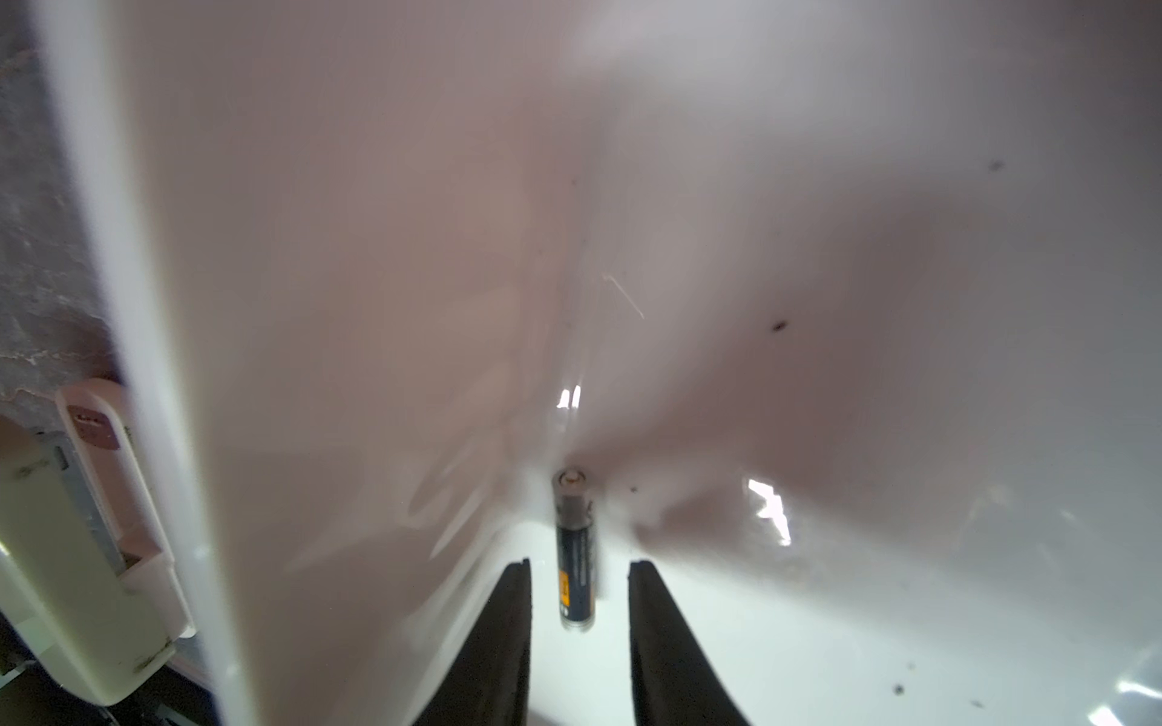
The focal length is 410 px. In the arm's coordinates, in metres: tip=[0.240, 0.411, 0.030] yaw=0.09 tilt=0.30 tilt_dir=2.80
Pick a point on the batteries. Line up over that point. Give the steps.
Batteries: at (572, 552)
Spot straight below the gripper: (585, 556)
Offset right in the picture ~ -0.004 m
Offset up in the picture ~ 0.000 m
Picture right, in the arm's axes = (cos(yaw), sin(yaw)) = (cos(0.09), sin(0.09)) = (0.996, 0.090)
Picture up, in the arm's axes = (-sin(yaw), cos(yaw)) = (-0.090, 0.996)
Move = offset right * picture right + offset up * picture up = -0.004 * (0.996, 0.090) + 0.000 * (-0.090, 0.996) = (-0.004, 0.000) m
Target = tip + move = (0.240, 0.411) + (-0.004, 0.000) = (0.236, 0.411) m
Length of the move = sqrt((-0.004)**2 + 0.000**2) = 0.004 m
Already lined up (within 0.02 m)? 0.004 < 0.02, so yes
